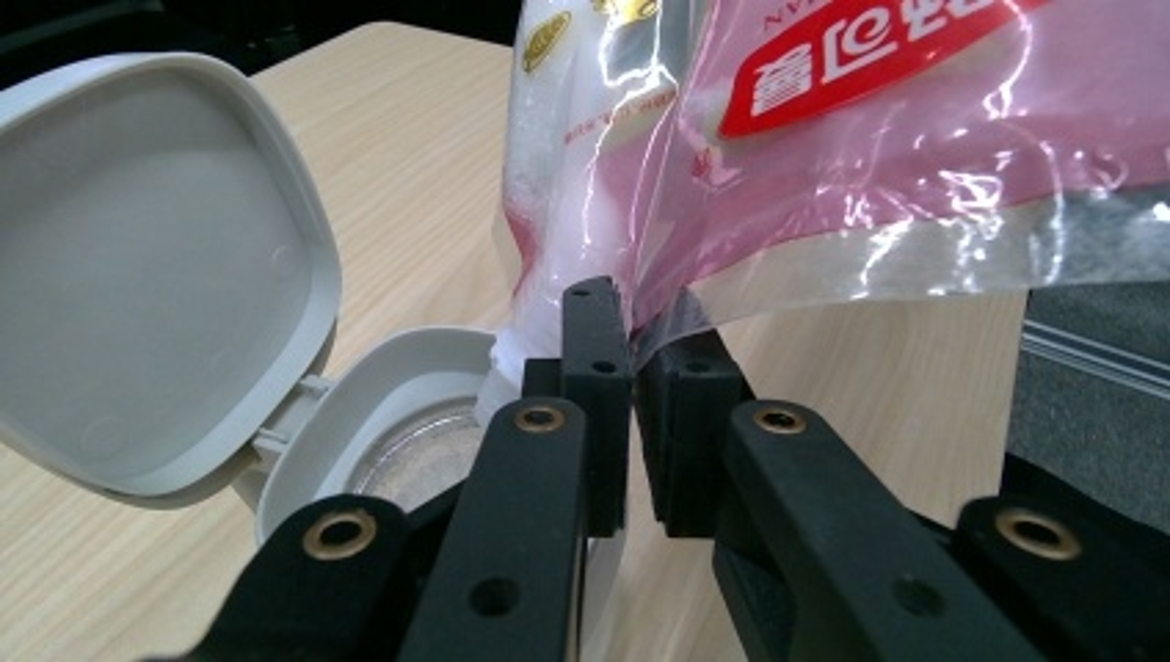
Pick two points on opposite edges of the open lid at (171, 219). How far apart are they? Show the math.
Real size ≈ 8.8 cm
Endpoints: (171, 53), (171, 508)
Size in pixels = 508 − 53 = 455 px
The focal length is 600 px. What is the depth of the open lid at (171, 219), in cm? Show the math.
Depth = focal length × real size / size in pixels = 600 × 8.8 / 455 = 11.6 cm
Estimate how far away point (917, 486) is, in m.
0.235
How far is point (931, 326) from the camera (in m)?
0.294
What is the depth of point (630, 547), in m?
0.222
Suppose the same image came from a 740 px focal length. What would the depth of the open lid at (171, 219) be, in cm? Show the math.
Depth = focal length × real size / size in pixels = 740 × 8.8 / 455 = 14.3 cm
